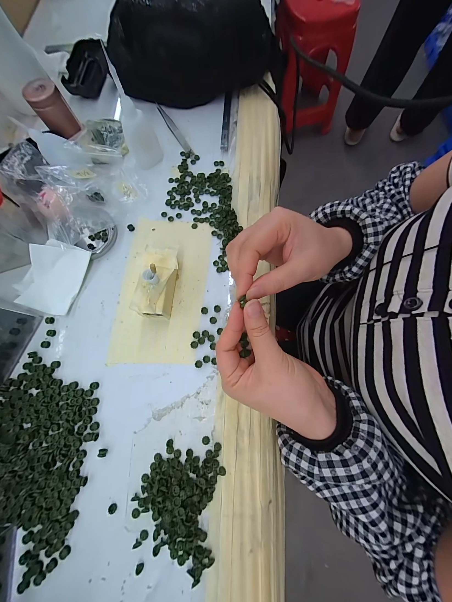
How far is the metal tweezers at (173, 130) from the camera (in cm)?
34.2
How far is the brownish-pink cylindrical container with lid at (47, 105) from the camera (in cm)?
31.5
